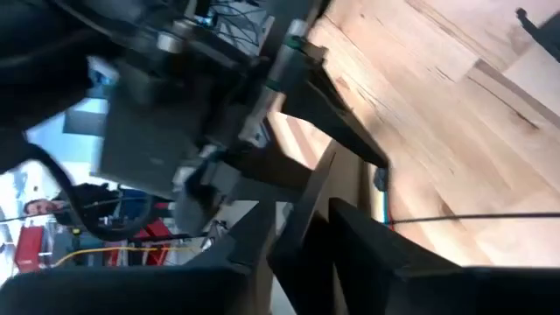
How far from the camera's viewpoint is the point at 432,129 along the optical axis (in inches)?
13.70

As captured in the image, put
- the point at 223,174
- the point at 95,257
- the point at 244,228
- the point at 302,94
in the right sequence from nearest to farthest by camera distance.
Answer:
the point at 244,228
the point at 302,94
the point at 223,174
the point at 95,257

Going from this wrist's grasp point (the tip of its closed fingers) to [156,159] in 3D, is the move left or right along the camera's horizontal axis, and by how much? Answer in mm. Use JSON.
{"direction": "left", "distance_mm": 60}

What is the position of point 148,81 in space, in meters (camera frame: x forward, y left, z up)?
(0.097, 0.046, 0.027)

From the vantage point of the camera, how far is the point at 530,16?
271mm

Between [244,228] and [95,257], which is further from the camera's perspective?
[95,257]

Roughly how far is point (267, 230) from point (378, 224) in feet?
0.103

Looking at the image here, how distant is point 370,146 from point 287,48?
7.6 centimetres

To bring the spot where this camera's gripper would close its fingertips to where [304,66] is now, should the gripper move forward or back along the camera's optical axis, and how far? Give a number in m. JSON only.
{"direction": "forward", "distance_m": 0.031}

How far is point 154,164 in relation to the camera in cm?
11.3

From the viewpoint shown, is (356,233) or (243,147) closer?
(356,233)

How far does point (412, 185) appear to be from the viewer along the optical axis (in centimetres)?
36.7

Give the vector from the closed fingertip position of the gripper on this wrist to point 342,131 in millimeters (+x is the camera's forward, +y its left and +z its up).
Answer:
(54, -25, 36)

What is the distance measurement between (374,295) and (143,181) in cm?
9.6

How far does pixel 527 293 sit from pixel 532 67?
12.94 inches

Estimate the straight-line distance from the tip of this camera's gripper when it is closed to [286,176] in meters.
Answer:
0.074

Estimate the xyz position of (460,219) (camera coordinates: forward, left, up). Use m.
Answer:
(0.315, -0.200, -0.066)

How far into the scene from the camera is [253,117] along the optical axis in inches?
6.20

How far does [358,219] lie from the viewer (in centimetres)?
8.4

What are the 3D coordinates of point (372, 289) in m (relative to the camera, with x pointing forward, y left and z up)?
(0.070, -0.022, -0.032)

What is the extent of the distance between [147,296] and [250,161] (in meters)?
0.147

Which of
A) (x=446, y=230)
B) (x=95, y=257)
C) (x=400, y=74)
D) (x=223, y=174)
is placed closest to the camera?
(x=223, y=174)

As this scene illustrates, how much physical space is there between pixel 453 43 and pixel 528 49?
0.077m

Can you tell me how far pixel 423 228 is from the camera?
35.1 centimetres

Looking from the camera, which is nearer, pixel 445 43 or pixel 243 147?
pixel 243 147

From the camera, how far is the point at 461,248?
12.29 inches

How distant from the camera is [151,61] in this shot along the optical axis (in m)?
0.098
